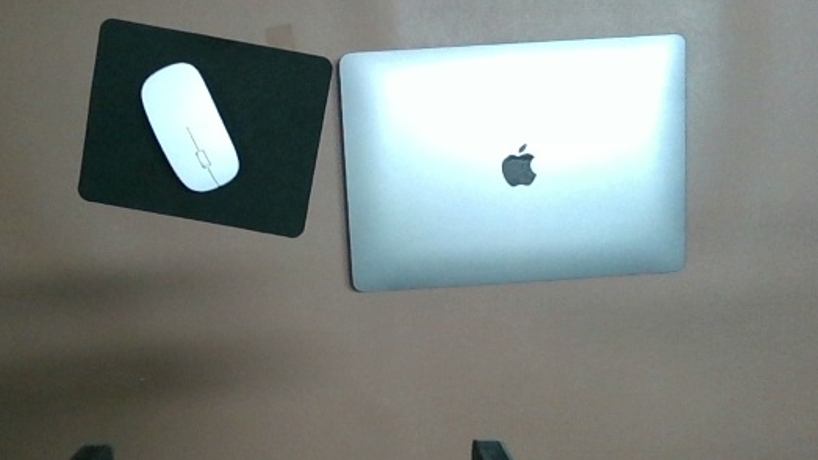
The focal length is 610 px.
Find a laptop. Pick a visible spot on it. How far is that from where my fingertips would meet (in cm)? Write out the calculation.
Where the fingertips would meet: at (296, 456), depth ~ 16.4 cm
Laptop: at (512, 161), depth ~ 53.5 cm
Forward = object depth - fingertip depth = 53.5 - 16.4 = 37.1 cm
Right of the fingertips ~ 16.7 cm
Down from the fingertips ~ -12.0 cm
Total distance = sqrt(forward**2 + right**2 + down**2) = sqrt(37.1**2 + 16.7**2 + (-12.0)**2) = 42.4 cm
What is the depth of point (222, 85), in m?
0.529
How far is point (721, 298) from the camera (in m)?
0.556
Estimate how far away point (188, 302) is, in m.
0.554
